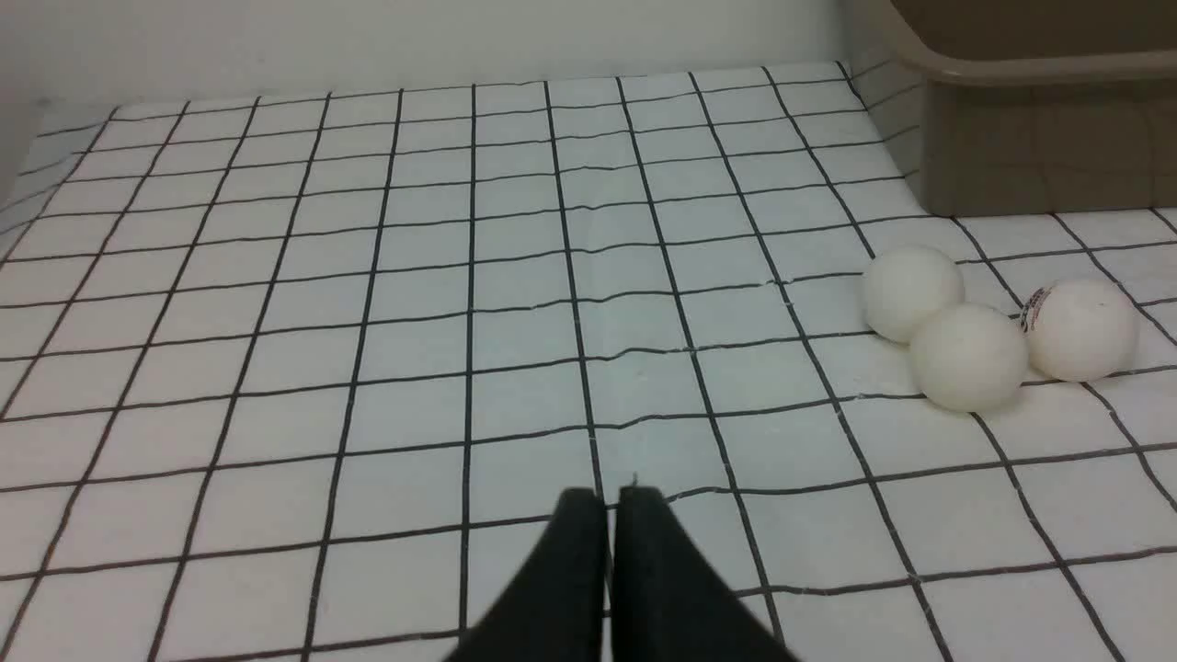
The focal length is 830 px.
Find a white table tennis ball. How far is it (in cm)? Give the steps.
Location: (1080, 320)
Edge pixels: (1069, 279), (1094, 379)
Apparent size = √((1094 - 1069)² + (379 - 279)²) = 103 px
Actual size ≈ 3.7 cm
Distance = focal length · actual size / apparent size = 830 · 3.7 / 103 = 29.8 cm
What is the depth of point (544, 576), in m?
0.089
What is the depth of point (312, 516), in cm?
28.6
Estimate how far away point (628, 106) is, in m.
0.508
